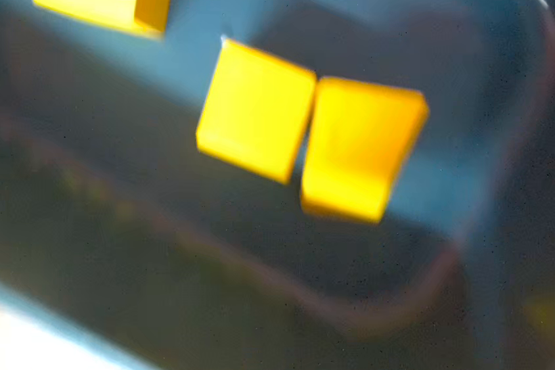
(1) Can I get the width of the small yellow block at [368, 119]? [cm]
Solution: About 2.9 cm.
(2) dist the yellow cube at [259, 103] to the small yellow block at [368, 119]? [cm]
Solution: About 3.3 cm.
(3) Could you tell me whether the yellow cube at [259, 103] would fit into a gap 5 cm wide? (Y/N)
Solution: Y.
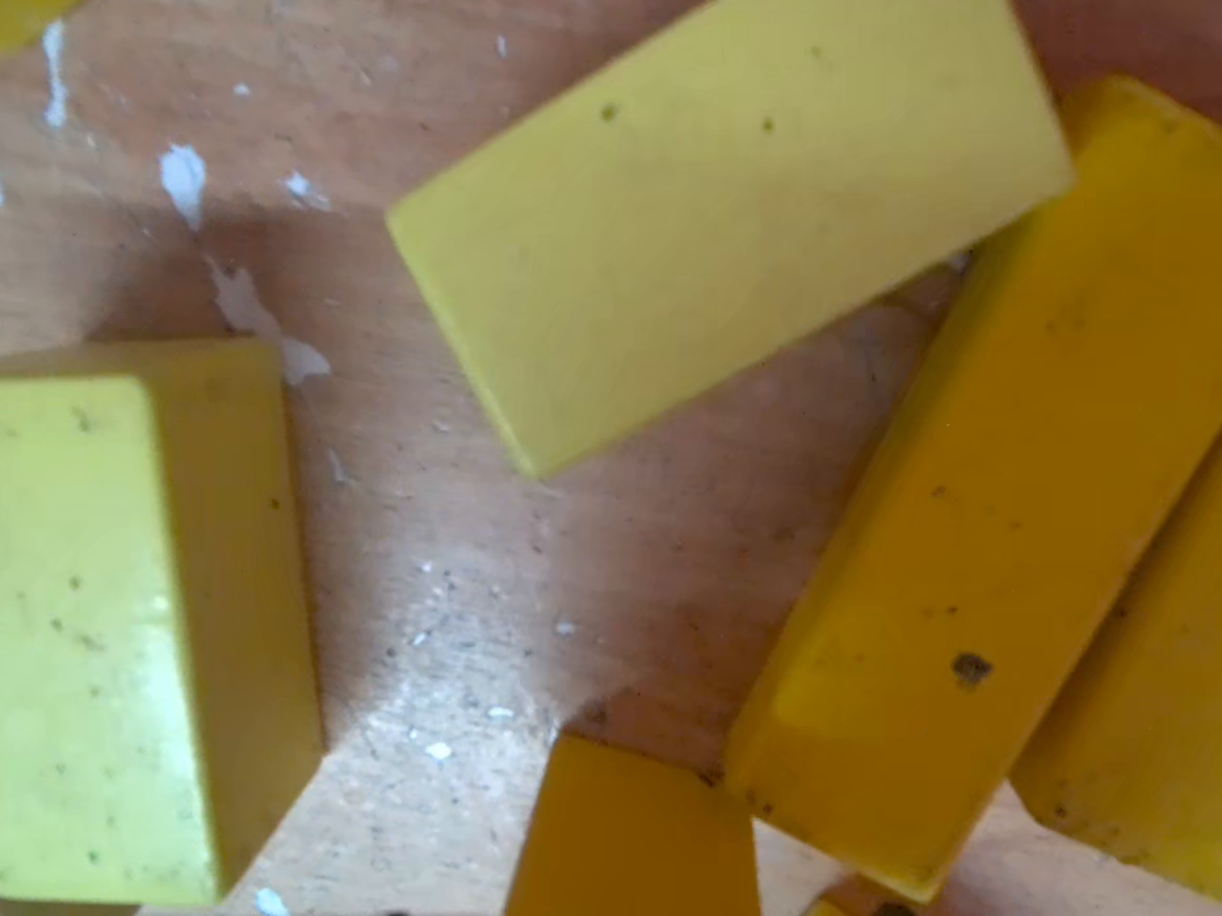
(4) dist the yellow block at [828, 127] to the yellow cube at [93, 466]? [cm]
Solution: About 8.1 cm.
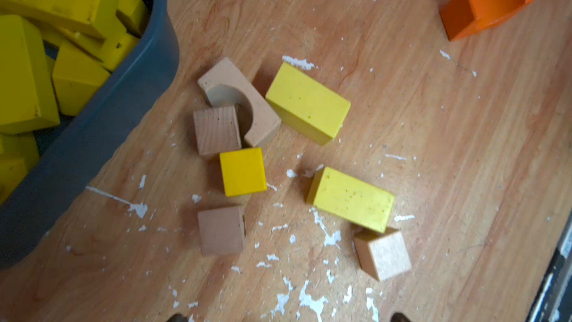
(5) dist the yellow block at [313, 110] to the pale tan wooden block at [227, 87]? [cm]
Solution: About 6.4 cm.
